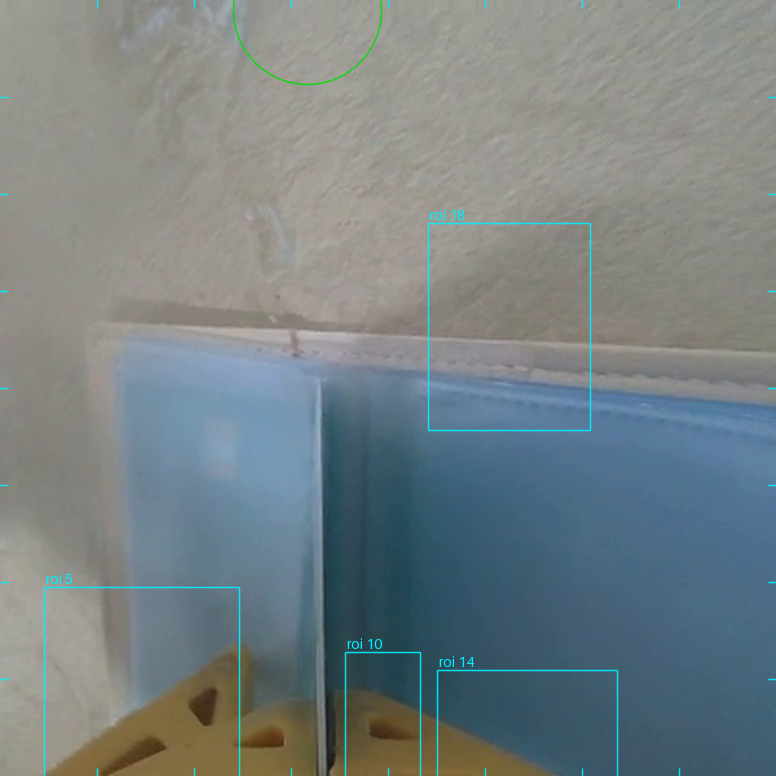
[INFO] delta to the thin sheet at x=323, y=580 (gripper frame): Left 0.001 m / up 0.005 m / forward 0.025 m
